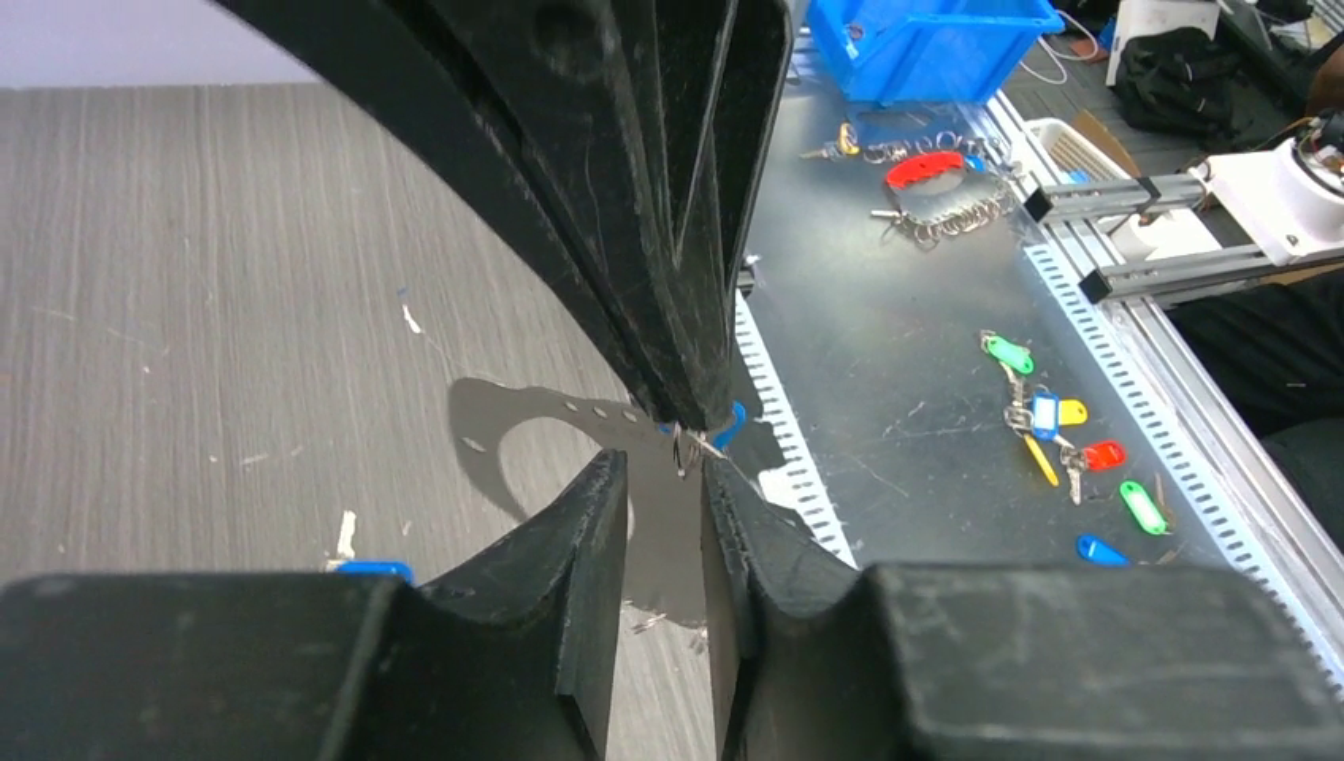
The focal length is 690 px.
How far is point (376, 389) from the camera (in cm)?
50.5
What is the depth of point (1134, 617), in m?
0.033
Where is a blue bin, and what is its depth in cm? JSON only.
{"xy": [931, 51], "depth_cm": 74.1}
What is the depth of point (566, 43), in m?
0.078
